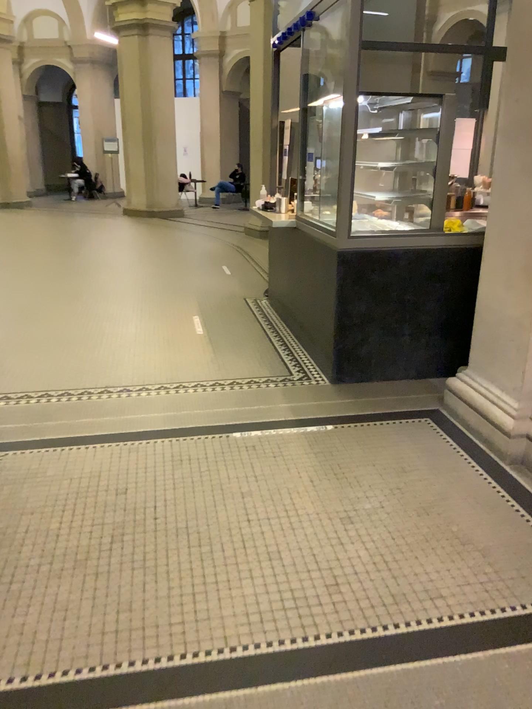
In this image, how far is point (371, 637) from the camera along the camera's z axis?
1958 mm

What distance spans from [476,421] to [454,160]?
1.74 metres

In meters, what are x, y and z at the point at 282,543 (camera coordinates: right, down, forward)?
(0.07, 0.81, 2.44)

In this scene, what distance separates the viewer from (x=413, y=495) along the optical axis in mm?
2783

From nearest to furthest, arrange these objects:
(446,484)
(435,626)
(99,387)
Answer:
(435,626) → (446,484) → (99,387)

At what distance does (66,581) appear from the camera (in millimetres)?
2211

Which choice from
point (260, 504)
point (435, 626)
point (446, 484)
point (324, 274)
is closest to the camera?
point (435, 626)

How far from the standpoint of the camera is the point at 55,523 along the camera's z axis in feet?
8.36

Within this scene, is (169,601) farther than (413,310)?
No

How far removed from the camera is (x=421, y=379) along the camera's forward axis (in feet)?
13.8

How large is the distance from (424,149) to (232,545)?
10.0ft

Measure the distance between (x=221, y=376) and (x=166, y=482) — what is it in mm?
1453

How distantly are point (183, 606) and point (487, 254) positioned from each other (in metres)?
2.40

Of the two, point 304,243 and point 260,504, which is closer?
point 260,504

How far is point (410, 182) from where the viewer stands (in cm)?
453

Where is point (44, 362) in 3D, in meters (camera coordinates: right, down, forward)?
(-1.68, 0.12, 4.48)

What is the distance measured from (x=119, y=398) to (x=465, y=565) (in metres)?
2.39

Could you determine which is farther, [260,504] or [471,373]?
[471,373]

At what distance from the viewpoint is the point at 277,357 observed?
183 inches

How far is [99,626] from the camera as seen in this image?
200cm

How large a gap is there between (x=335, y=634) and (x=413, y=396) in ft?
7.23

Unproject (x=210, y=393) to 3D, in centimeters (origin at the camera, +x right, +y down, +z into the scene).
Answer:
(-37, 31, 397)

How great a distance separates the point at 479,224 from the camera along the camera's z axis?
3648 millimetres
